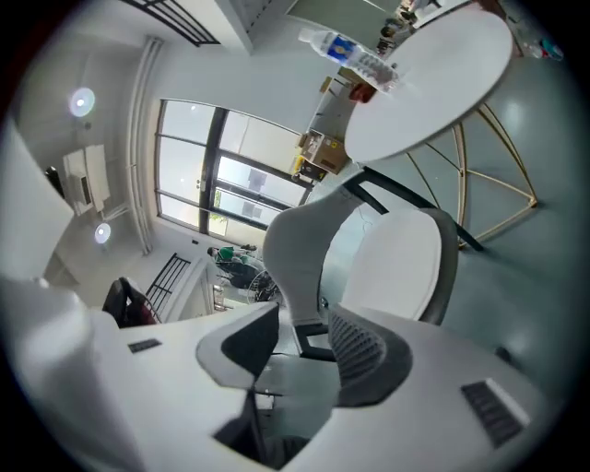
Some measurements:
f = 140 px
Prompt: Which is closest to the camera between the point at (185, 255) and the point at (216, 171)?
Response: The point at (216, 171)

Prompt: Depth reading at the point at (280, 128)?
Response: 2.43 m

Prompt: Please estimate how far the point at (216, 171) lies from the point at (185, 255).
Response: 2.81 m

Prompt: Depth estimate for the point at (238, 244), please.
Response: 3.88 m

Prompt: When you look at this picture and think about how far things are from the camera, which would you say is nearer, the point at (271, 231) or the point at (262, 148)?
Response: The point at (271, 231)

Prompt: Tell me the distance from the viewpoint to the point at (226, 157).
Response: 2.65 m

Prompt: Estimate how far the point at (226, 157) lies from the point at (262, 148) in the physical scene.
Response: 0.83 m

